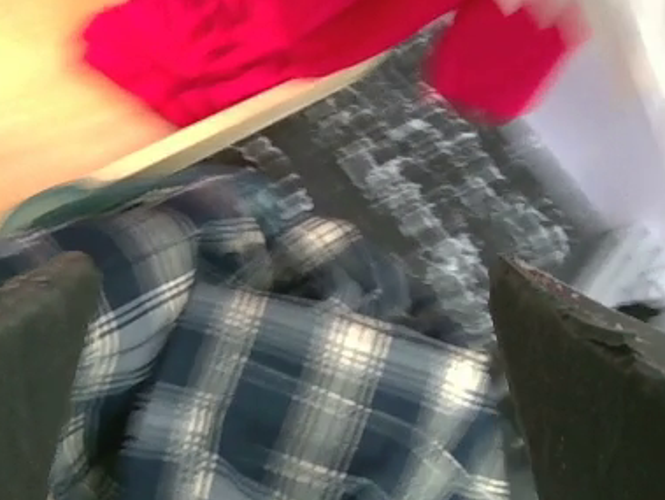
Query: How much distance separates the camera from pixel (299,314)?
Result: Approx. 44.5 centimetres.
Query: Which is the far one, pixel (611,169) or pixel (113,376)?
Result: Pixel (611,169).
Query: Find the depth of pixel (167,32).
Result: Approx. 59.9 centimetres.
